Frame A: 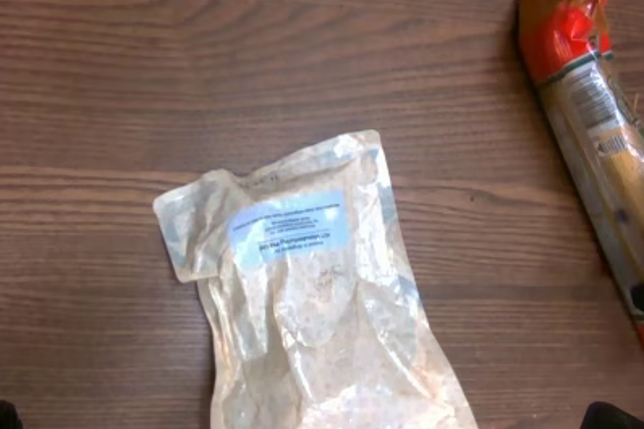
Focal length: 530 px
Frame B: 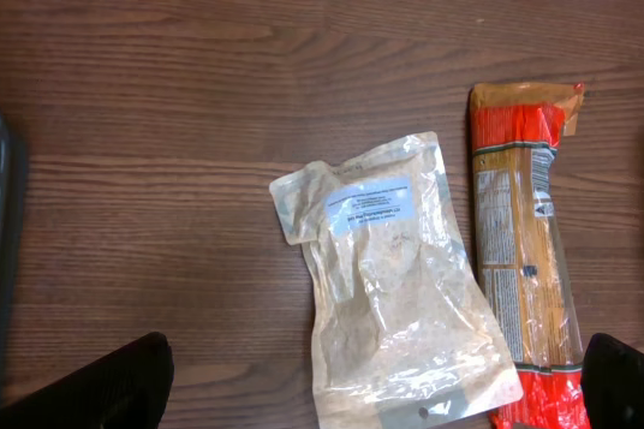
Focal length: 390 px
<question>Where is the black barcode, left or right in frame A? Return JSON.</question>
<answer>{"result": "right"}</answer>
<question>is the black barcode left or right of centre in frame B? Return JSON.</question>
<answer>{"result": "right"}</answer>
